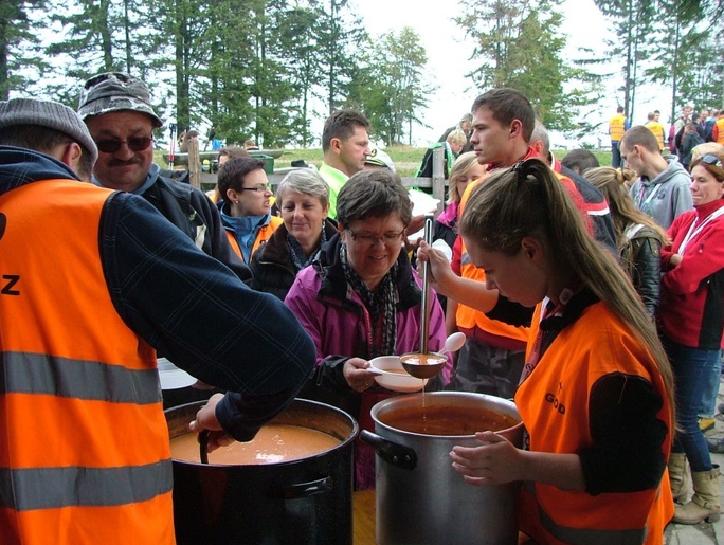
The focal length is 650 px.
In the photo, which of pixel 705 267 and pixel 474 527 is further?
pixel 705 267

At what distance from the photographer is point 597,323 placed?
4.20 feet

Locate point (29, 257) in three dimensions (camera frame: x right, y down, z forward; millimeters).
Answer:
(-474, -21, 920)

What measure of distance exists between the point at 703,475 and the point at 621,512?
2.46 m

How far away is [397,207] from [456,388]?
4.38 ft

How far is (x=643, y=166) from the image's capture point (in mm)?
5169

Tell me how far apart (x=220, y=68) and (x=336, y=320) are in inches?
1018

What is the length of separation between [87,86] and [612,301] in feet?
5.98

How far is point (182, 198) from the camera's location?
2.48 meters

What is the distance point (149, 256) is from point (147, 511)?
1.30 feet

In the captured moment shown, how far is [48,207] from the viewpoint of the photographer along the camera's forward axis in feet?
3.06

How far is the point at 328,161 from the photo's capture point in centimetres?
415

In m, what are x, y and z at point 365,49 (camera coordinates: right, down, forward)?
(0.20, -11.94, 34.54)

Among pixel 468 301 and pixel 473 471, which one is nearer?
pixel 473 471

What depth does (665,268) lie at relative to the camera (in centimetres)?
348

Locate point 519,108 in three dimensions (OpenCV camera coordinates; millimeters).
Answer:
(778, -812, 3196)

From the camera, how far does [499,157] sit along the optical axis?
128 inches

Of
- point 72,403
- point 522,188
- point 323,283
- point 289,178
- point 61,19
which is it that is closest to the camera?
point 72,403

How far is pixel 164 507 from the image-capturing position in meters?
1.05

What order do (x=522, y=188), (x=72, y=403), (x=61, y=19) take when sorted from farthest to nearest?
(x=61, y=19) → (x=522, y=188) → (x=72, y=403)

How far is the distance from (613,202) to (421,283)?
1753 mm

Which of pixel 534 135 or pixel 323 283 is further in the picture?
pixel 534 135

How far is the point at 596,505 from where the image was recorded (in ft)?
4.12
